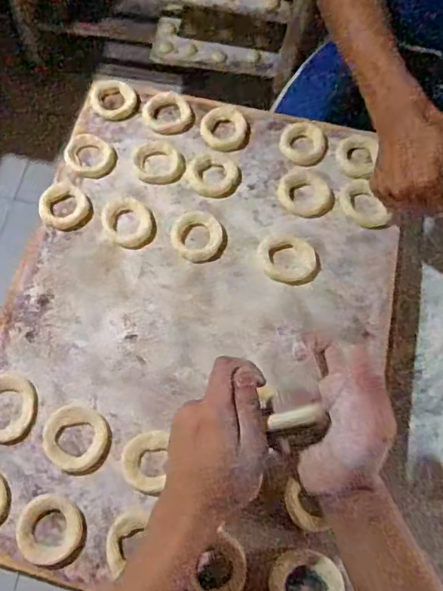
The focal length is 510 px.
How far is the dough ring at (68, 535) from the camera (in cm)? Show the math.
Edges: (50, 494), (50, 568)
Physical span ≈ 7.1 cm
Span in the image = 568 − 494 = 74 px
Distance from the camera = focal length × physical span / span in the image = 510 × 7.1 / 74 = 48.9 cm
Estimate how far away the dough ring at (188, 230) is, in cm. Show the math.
Edges: (170, 237), (226, 237)
Physical span ≈ 6.5 cm
Span in the image = 226 − 170 = 56 px
Distance from the camera = focal length × physical span / span in the image = 510 × 6.5 / 56 = 59.2 cm
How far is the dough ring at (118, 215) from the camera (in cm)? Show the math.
Edges: (101, 223), (154, 223)
Physical span ≈ 6.4 cm
Span in the image = 154 − 101 = 53 px
Distance from the camera = focal length × physical span / span in the image = 510 × 6.4 / 53 = 61.6 cm
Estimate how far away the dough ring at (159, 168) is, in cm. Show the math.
Edges: (133, 163), (184, 163)
Physical span ≈ 6.6 cm
Span in the image = 184 − 133 = 51 px
Distance from the camera = focal length × physical span / span in the image = 510 × 6.6 / 51 = 66.0 cm
